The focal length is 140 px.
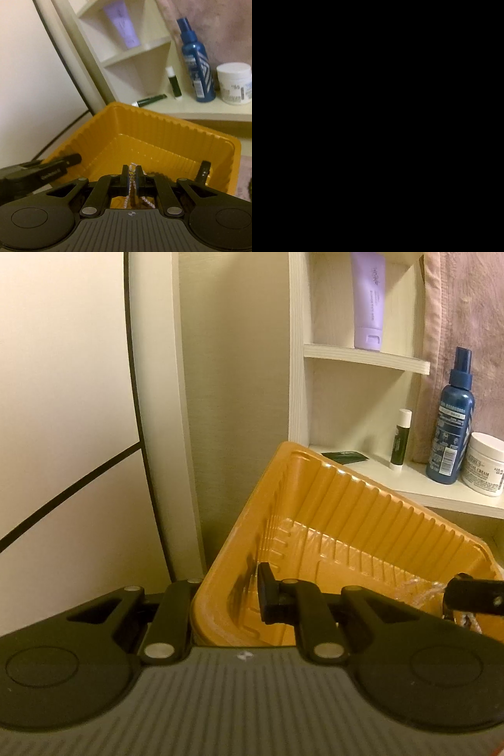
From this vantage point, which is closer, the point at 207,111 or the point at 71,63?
the point at 207,111

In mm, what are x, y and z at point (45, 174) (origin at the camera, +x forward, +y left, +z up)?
(148, 96, -56)

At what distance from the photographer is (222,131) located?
0.914 ft

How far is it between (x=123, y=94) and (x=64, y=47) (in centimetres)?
27.4

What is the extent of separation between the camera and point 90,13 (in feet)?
0.76

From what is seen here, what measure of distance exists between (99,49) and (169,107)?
189mm

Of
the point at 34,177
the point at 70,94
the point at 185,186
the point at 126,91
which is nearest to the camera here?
the point at 185,186

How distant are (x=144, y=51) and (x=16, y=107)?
1.215 feet

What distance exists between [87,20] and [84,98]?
0.29 meters

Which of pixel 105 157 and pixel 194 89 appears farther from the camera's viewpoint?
pixel 105 157

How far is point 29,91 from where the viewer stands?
0.35 m

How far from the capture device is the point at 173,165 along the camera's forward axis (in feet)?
0.81

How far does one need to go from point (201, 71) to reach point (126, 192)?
212 mm

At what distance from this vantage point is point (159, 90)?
351 millimetres

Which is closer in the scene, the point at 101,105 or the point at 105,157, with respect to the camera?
the point at 105,157

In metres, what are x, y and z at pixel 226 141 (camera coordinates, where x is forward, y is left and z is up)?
(0.190, -0.159, -0.022)

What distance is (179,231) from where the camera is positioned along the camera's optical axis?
40mm

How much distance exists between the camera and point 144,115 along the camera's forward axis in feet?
0.89

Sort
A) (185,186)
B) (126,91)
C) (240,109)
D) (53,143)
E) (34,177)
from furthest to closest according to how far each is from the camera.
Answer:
(53,143) > (126,91) > (240,109) > (34,177) > (185,186)

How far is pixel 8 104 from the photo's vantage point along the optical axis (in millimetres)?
311

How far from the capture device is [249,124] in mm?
235

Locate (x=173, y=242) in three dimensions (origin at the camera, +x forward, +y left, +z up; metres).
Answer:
(0.035, -0.016, -0.039)

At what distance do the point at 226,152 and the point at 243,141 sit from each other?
88 millimetres
